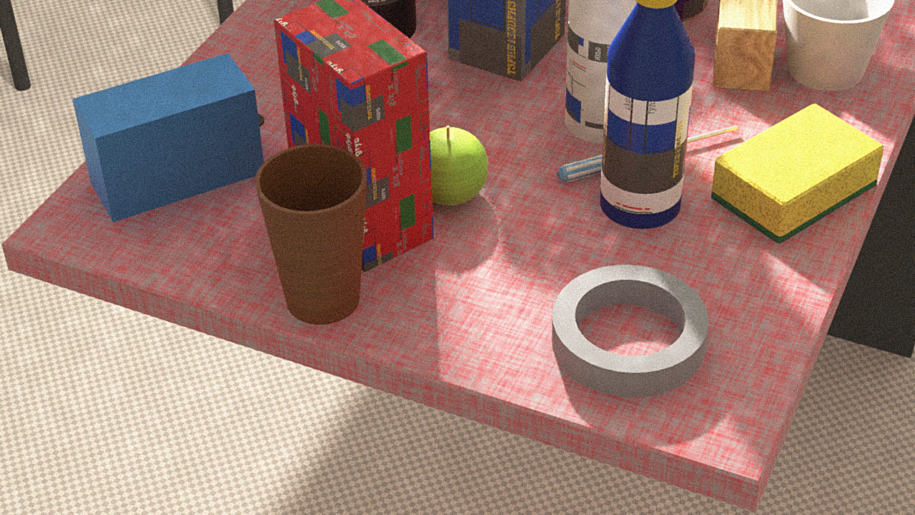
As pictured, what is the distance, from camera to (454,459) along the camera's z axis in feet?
7.078

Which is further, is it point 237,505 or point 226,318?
point 237,505

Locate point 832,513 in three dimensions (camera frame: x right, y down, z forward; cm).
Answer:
(48.7, 33.2, 207.8)

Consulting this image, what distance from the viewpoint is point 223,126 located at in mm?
1220

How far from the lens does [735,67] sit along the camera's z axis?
1324 mm

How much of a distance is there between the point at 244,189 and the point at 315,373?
1.054m

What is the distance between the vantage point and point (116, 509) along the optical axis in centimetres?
210.3

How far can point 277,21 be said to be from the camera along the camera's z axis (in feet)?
3.680

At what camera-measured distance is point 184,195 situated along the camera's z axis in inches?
48.90

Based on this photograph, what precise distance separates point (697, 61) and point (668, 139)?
9.31 inches

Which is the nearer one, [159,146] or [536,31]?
[159,146]

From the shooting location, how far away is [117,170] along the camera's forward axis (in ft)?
3.929

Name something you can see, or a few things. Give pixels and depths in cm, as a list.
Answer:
- cup [317,237]: 107.1 cm
- box [363,113]: 108.6 cm

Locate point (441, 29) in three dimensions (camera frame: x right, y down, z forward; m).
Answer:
(-0.014, -0.201, 1.414)

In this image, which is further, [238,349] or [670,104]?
[238,349]

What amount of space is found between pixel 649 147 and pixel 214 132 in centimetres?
33.1

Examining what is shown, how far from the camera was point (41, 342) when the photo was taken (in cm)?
234.0

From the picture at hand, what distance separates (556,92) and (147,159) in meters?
0.350
